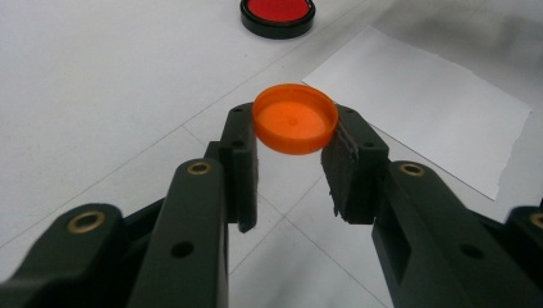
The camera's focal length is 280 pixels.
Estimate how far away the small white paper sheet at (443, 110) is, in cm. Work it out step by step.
Physical size ~ 14.8 cm
Edges: (342, 47), (510, 152)
Size in the image = sqrt((510 - 342)**2 + (152 - 47)**2) = 198 px
Depth = focal length * physical size / size in the image = 280 * 14.8 / 198 = 20.9 cm
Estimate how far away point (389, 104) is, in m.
0.21
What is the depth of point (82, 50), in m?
0.22
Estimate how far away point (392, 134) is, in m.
0.19
